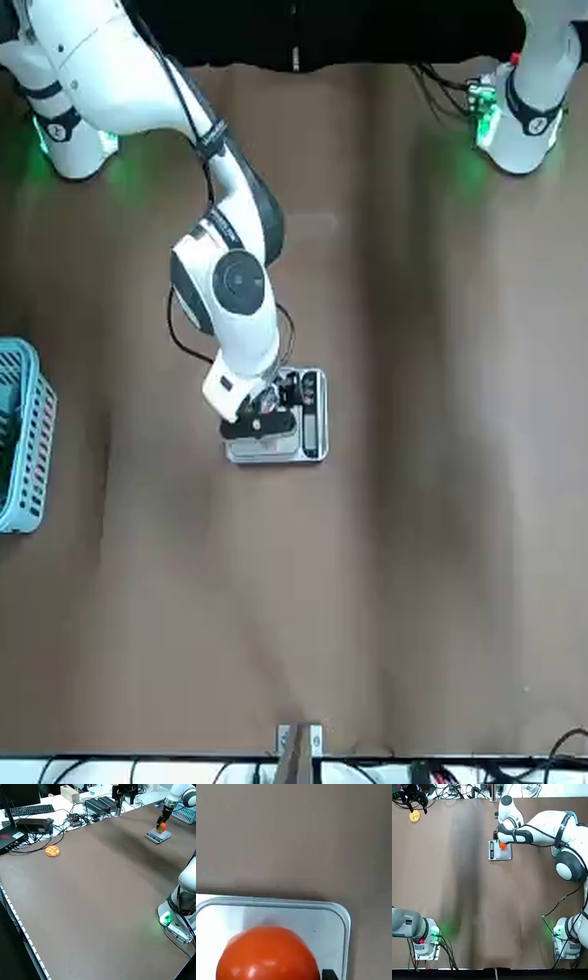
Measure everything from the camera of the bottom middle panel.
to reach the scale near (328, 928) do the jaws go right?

yep

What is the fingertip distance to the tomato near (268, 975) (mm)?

approx. 35 millimeters

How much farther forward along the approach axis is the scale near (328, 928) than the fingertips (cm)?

approx. 5.2 centimeters

